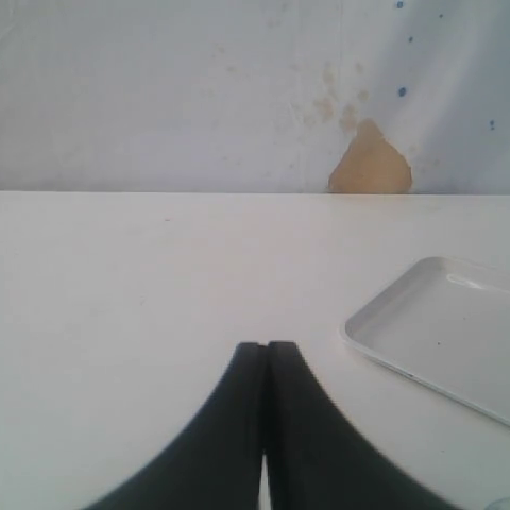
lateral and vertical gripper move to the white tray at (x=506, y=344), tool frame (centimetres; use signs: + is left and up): [-19.7, -16.1]
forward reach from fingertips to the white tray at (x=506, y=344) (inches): 10.3
